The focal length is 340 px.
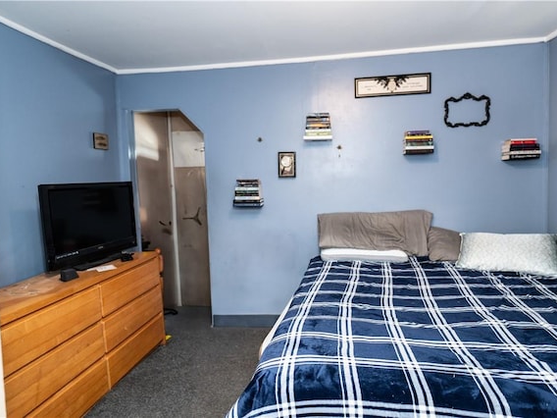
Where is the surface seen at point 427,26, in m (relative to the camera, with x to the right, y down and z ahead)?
(1.09, -1.33, 2.47)

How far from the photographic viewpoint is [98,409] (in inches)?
84.1

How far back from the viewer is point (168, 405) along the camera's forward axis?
2.13m

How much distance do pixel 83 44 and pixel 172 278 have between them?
2495 mm

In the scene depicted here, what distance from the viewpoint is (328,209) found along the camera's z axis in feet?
10.3

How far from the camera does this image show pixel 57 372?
1.88 m

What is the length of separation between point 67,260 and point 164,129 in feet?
6.92

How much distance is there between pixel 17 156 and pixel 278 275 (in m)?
2.20

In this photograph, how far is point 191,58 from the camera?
3.06m

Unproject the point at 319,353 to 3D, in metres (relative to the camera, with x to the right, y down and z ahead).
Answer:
(0.15, 0.54, 1.27)

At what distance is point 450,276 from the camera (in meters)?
2.27

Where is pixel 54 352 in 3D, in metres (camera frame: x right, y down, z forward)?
(-1.19, 0.76, 1.87)

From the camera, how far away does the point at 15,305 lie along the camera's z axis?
5.60 ft

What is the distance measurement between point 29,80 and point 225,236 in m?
1.90

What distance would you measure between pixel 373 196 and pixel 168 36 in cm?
210

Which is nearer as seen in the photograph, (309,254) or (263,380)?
(263,380)

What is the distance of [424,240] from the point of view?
2842mm

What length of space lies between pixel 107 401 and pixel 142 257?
0.99 metres

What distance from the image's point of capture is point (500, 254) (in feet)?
7.68

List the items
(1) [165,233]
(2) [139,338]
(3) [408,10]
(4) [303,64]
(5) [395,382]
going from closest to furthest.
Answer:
(5) [395,382] < (3) [408,10] < (2) [139,338] < (4) [303,64] < (1) [165,233]

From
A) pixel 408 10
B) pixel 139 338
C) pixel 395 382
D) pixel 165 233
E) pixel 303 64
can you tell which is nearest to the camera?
pixel 395 382

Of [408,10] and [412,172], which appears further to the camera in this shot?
[412,172]
